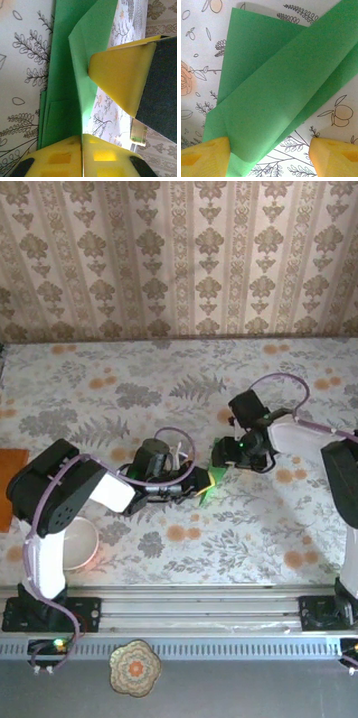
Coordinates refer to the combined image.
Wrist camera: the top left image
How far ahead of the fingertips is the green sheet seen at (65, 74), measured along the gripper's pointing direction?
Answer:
16 millimetres.
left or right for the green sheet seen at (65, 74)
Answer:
Left.
